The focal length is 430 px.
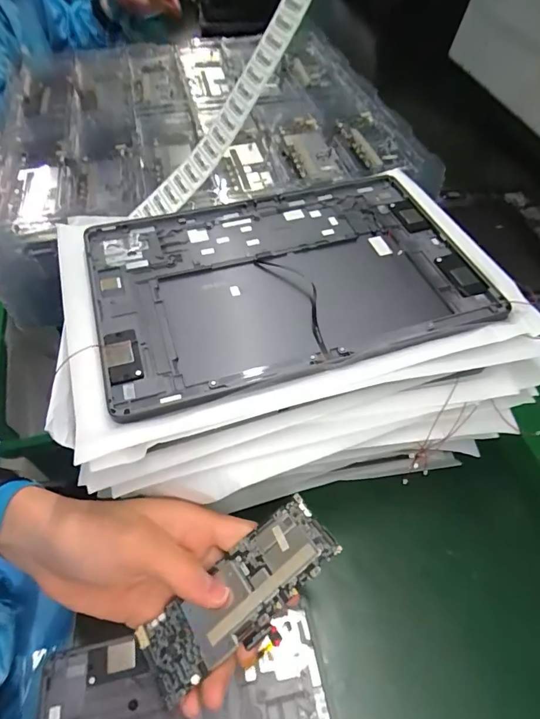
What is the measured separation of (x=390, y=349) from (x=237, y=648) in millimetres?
189

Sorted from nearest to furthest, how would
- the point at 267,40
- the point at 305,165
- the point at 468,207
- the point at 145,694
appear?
1. the point at 145,694
2. the point at 267,40
3. the point at 305,165
4. the point at 468,207

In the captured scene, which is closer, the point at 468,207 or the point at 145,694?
the point at 145,694

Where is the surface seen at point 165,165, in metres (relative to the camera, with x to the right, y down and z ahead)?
(-0.106, -0.197, 0.434)

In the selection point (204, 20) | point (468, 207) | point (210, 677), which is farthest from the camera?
point (204, 20)

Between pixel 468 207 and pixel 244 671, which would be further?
pixel 468 207

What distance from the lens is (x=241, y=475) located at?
248 mm

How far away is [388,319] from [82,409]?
0.19m

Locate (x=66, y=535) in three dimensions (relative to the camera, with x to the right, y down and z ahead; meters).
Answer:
(-0.111, 0.096, 0.235)

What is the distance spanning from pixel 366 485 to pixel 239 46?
58.7 centimetres

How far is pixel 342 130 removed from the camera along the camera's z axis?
463 millimetres

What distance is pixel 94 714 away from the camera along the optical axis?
0.830ft

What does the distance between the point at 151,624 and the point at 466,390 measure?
23.6cm

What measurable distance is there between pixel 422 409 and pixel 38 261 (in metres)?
0.34

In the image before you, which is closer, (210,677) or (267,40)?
(210,677)

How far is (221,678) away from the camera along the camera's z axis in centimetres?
23.0

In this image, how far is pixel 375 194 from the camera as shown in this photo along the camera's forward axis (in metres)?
0.35

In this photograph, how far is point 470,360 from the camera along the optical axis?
25.1 cm

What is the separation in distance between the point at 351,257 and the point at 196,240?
0.378 feet

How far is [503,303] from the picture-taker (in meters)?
0.28

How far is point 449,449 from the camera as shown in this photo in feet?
1.10

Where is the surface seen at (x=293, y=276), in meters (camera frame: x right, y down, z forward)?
(0.016, -0.057, 0.295)

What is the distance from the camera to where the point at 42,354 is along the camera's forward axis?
0.73 metres
